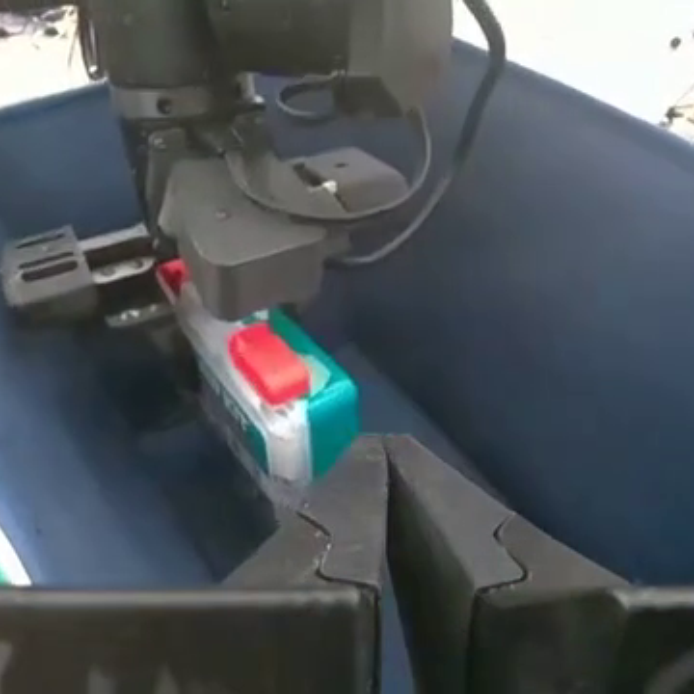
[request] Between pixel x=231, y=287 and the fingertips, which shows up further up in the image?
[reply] pixel x=231, y=287
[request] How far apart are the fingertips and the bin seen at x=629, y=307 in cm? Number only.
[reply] 24.5
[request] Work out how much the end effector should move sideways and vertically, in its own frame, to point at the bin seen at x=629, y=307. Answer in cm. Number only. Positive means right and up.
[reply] [13.9, -3.2]
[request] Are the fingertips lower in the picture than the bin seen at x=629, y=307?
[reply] yes
